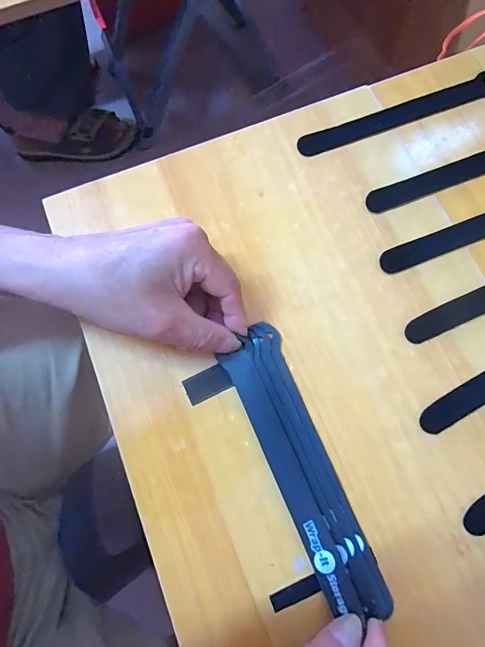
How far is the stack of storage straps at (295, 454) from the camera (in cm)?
26.6
